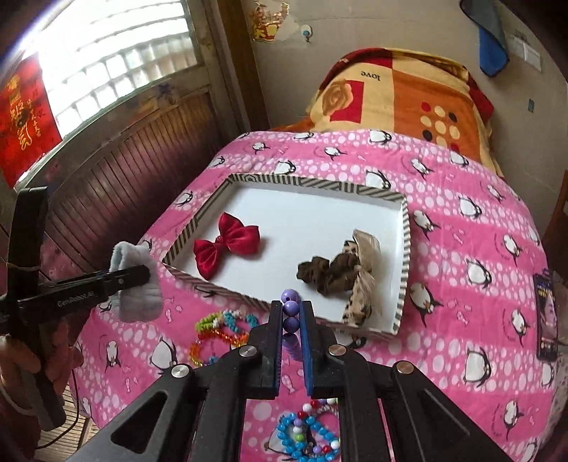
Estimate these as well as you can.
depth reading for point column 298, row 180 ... 14.4in
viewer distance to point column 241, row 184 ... 16.5in
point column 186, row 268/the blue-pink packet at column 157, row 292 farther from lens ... blue-pink packet not found
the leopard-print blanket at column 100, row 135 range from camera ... no leopard-print blanket visible
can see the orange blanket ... yep
